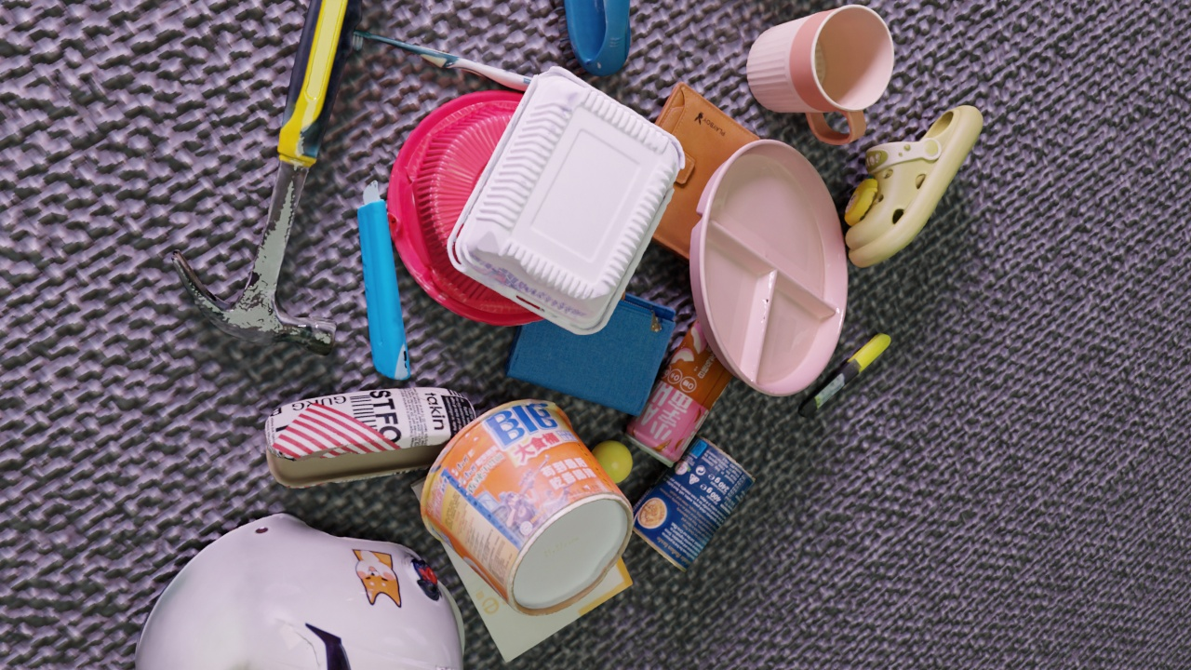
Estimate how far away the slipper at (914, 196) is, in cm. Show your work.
Edges: (959, 105), (860, 267)
Real size across the line of sight ≈ 18.4 cm
Size in the image = sqrt((959 - 860)^2 + (267 - 105)^2) = 190 px
Focal length ≈ 850 px
Depth = focal length * real size / size in the image = 850 * 18.4 / 190 = 82.3 cm
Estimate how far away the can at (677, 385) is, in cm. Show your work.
Edges: (703, 334), (633, 444)
Real size across the line of sight ≈ 12.1 cm
Size in the image = sqrt((703 - 633)^2 + (444 - 334)^2) = 130 px
Depth = focal length * real size / size in the image = 850 * 12.1 / 130 = 79.1 cm
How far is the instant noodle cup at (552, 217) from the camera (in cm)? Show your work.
Edges: (620, 102), (513, 301)
Real size across the line of sight ≈ 16.6 cm
Size in the image = sqrt((620 - 513)^2 + (301 - 102)^2) = 226 px
Depth = focal length * real size / size in the image = 850 * 16.6 / 226 = 62.4 cm
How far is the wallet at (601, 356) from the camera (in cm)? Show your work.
Edges: (518, 329), (658, 372)
Real size across the line of sight ≈ 13.0 cm
Size in the image = sqrt((658 - 518)^2 + (372 - 329)^2) = 146 px
Depth = focal length * real size / size in the image = 850 * 13.0 / 146 = 75.7 cm
